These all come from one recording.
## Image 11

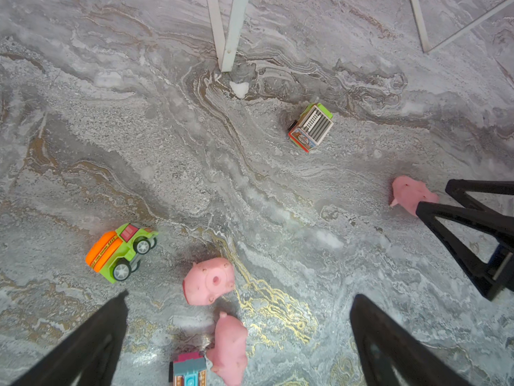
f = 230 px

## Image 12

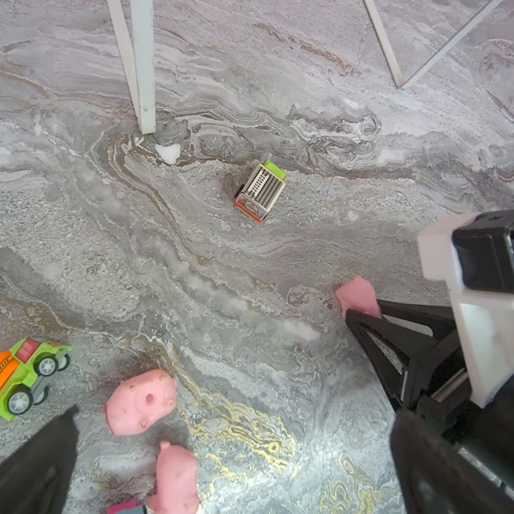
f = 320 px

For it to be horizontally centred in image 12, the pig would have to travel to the right.
